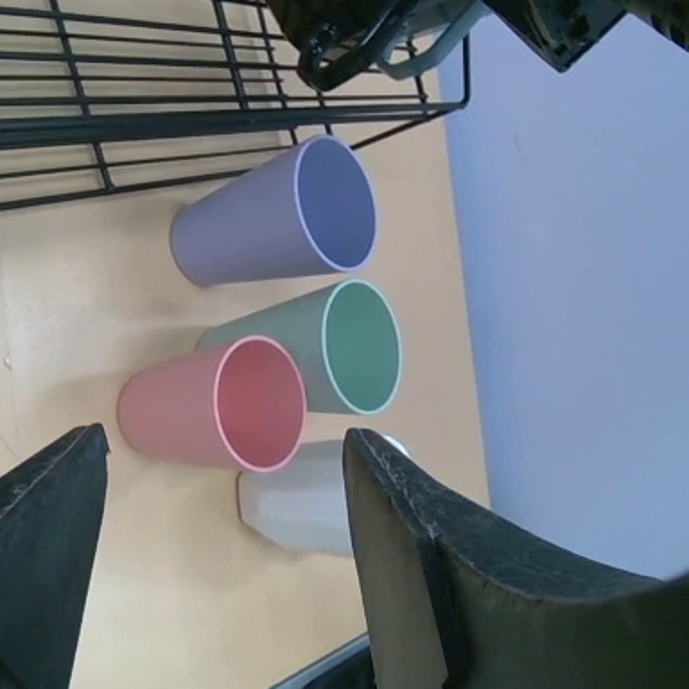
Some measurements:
Q1. Looking from the camera, on which side of the green cup at (357, 334) would you fail to find the pink cup at (205, 411), left or right?
A1. right

Q2. After a pan to centre the rack at (45, 65) that goes twice as far as needed, on which side of centre does the rack at (45, 65) end up, left or right?
A2. right

Q3. Suppose the image is cut down the middle and the two halves trade places. Would the pink cup at (205, 411) then sit in the right-hand half?
A3. yes

Q4. If the arm jogs its gripper a bit to the left in the camera image, does that move it away from or toward the green cup at (357, 334)?
A4. away from

